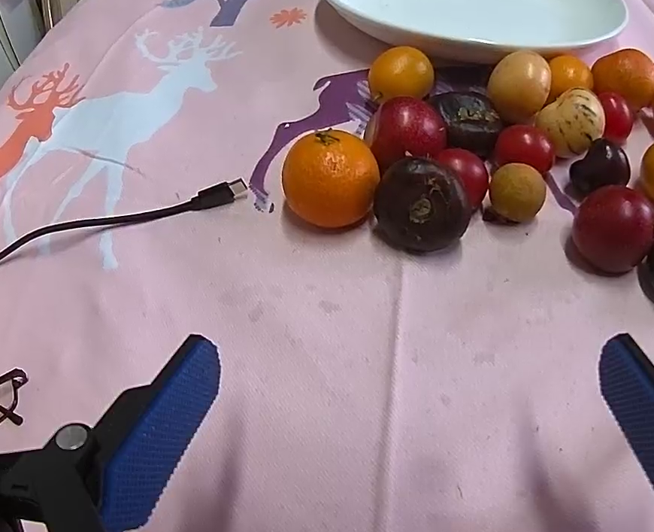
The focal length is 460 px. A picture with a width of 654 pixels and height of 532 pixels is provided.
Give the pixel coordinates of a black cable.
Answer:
[59,227]

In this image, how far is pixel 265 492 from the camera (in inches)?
5.97

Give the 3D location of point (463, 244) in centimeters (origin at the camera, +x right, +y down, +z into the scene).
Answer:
(6.2, -0.9, 20.4)

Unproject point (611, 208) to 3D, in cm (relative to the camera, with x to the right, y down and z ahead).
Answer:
(11.9, -2.2, 16.6)

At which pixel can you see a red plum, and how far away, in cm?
[613, 219], 16.5 cm

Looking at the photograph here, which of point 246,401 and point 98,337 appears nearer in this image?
point 246,401

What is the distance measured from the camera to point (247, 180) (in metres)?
0.24

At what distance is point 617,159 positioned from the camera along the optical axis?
0.630ft

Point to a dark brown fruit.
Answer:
(421, 204)

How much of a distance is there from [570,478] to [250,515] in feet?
0.38

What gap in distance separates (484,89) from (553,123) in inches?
2.92

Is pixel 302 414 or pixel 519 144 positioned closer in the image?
pixel 302 414

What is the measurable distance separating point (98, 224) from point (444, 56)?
23.1 cm

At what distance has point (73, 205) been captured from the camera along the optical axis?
24.3cm

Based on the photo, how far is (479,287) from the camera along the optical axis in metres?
0.19

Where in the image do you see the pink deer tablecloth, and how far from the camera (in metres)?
(401, 393), 0.168 metres

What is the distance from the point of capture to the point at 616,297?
0.17 meters

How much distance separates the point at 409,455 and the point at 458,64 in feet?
0.82

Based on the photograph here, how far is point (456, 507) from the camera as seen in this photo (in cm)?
14.0

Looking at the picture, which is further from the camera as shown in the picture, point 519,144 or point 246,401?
point 519,144

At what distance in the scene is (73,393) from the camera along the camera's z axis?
0.588 feet
